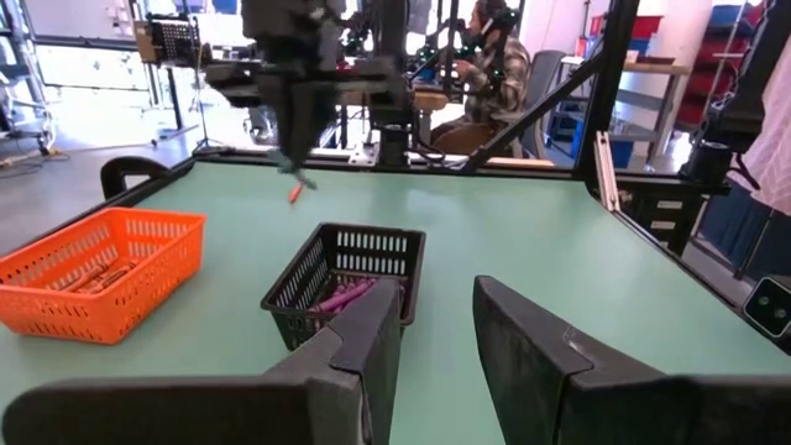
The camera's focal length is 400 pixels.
The lateral shift required before the jaws line up with the orange bin at column 141, row 241 is 0.293 m left.
Along where the gripper points, the separation between its tips and the orange bin at column 141, row 241 is 0.305 m.
